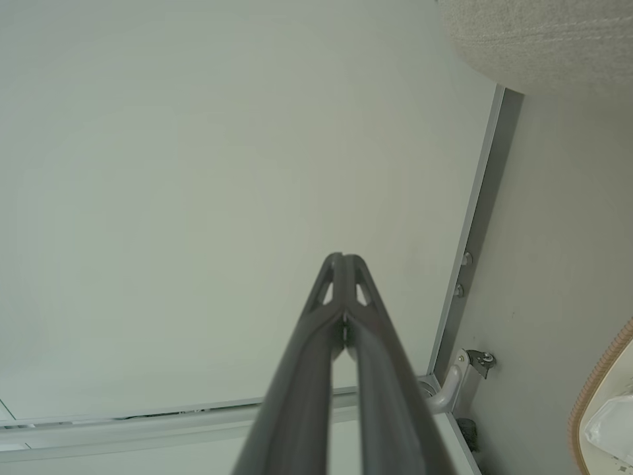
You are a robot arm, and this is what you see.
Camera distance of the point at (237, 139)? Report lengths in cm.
around 56.7 cm

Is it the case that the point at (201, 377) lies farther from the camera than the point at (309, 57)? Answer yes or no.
yes

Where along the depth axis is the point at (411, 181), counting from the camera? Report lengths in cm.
around 63.2 cm

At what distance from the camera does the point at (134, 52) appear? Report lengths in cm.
around 48.8 cm

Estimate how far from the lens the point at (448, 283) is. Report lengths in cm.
around 76.9 cm

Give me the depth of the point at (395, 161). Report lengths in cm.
around 60.9 cm

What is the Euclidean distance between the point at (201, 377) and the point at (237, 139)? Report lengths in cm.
around 59.7 cm

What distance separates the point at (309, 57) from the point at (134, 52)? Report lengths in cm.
around 26.4 cm

